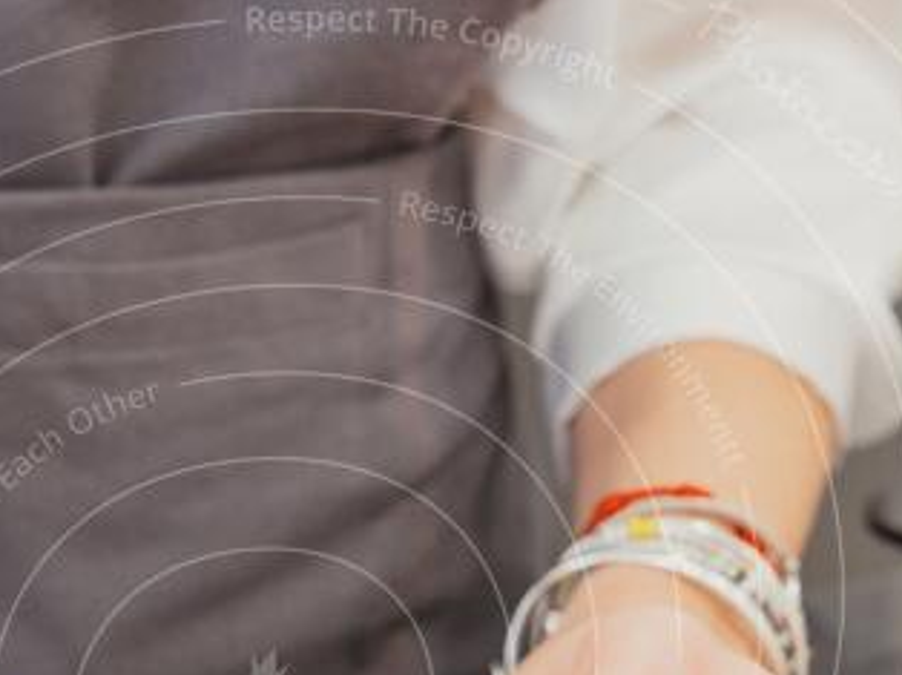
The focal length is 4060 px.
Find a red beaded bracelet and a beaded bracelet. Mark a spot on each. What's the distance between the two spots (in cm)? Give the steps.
Red beaded bracelet: at (725, 521), depth ≈ 122.9 cm
Beaded bracelet: at (693, 561), depth ≈ 121.0 cm
Gap across the image ≈ 1.8 cm
Depth gap = 122.9 - 121.0 = 1.9 cm
Straight-line distance = sqrt(gap across the image^2 + depth gap^2) = sqrt(1.8^2 + 1.9^2) = 2.6 cm
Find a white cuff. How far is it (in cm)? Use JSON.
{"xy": [736, 317], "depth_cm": 128.7}
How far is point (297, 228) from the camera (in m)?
1.308
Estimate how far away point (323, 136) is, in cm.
130.1
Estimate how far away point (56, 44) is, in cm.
125.2
